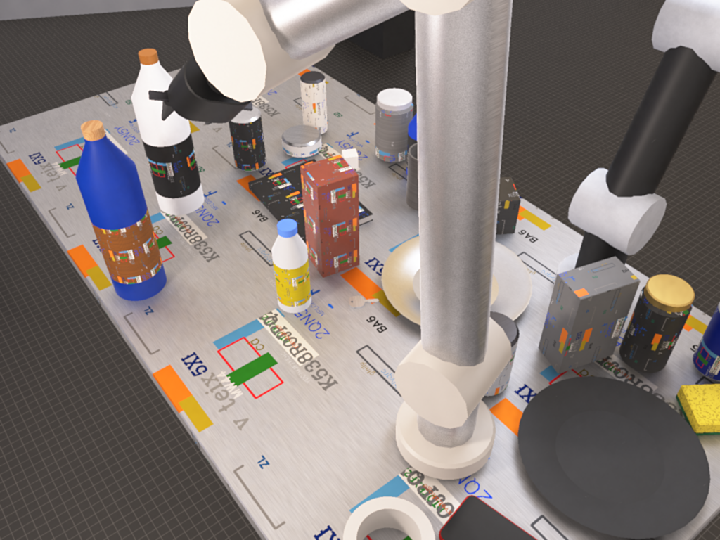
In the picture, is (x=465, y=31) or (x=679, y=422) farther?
(x=679, y=422)

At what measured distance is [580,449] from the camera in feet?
3.058

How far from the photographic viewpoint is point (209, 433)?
96.0cm

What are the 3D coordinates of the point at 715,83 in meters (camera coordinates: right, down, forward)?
(1.703, -0.894, 3.276)

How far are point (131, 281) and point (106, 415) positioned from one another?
928 mm

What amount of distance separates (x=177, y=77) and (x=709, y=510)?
84.4 cm

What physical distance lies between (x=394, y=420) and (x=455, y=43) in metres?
0.584

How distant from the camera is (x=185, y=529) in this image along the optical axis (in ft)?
5.431

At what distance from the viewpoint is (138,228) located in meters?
1.068

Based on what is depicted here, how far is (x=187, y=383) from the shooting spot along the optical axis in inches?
40.34

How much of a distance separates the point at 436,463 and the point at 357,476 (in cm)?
10.9

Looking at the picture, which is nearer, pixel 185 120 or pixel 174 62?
pixel 185 120

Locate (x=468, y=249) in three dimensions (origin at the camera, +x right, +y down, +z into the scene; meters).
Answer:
(0.108, -0.021, 0.679)

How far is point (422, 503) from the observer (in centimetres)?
88.0

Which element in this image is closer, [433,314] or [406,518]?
[433,314]

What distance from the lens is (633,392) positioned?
3.244ft

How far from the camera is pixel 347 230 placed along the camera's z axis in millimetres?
1148
